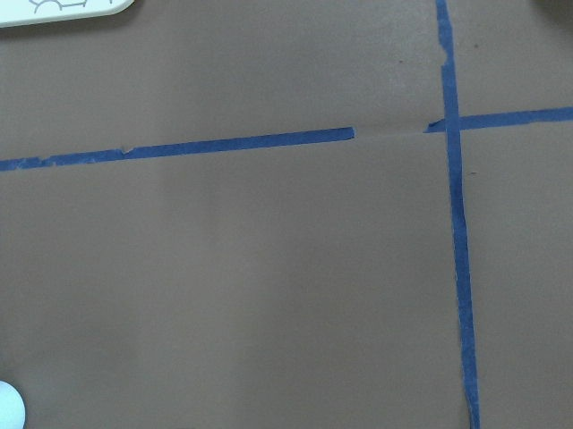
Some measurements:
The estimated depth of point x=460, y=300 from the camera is 29.9 cm.
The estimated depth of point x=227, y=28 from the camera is 34.3 cm.
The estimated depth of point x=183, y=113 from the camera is 34.5 cm.
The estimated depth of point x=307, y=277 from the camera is 32.0 cm.
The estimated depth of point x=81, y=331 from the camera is 35.0 cm.
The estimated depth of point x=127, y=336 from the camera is 34.2 cm.
